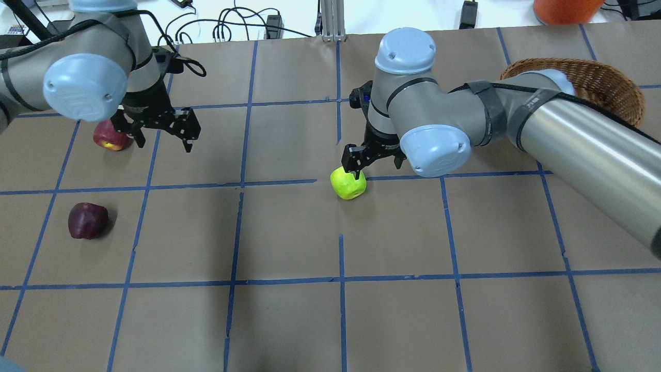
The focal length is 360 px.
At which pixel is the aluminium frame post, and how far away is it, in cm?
(333, 30), 103.5 cm
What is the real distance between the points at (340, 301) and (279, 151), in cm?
40.1
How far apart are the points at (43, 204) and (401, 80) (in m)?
0.941
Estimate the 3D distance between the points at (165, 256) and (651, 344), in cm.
102.2
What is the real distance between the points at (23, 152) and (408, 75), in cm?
106.1
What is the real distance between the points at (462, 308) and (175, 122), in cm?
67.2
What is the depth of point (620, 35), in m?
1.026
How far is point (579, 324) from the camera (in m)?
0.724
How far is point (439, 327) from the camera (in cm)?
73.9
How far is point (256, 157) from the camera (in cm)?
92.2
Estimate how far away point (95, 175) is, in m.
0.928
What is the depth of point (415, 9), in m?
1.213
